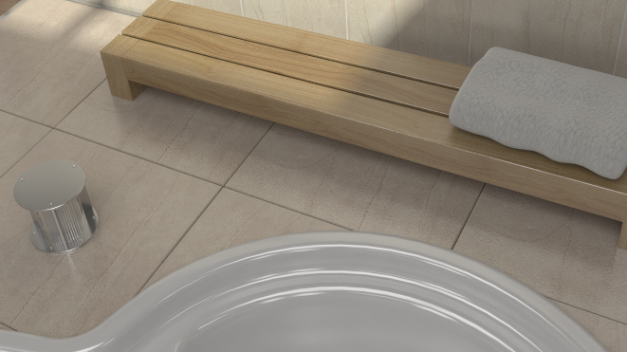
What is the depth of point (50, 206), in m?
1.705
